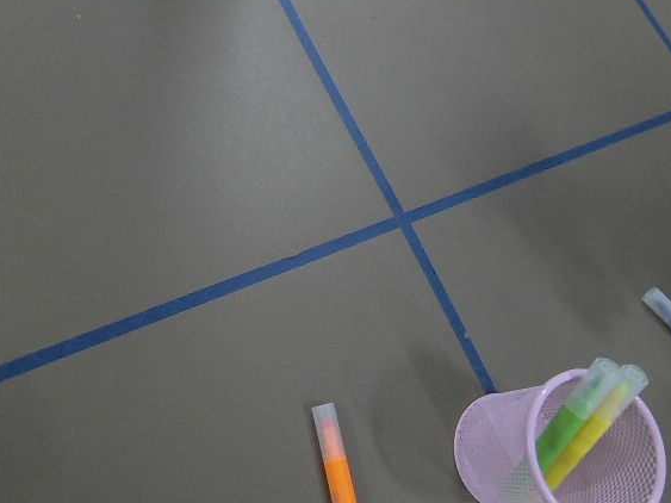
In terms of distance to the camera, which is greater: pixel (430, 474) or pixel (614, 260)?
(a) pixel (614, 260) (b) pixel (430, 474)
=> a
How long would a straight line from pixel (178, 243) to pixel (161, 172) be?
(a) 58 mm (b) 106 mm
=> a
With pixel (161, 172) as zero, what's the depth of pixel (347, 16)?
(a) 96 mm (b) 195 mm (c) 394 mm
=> a
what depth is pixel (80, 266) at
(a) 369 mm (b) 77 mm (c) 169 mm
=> a
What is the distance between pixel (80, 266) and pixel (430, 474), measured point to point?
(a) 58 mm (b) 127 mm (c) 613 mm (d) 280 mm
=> d
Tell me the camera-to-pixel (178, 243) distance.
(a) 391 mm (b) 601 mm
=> a
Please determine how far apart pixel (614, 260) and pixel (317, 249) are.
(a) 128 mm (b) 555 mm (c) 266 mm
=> c
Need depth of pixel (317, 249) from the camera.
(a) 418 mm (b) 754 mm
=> a
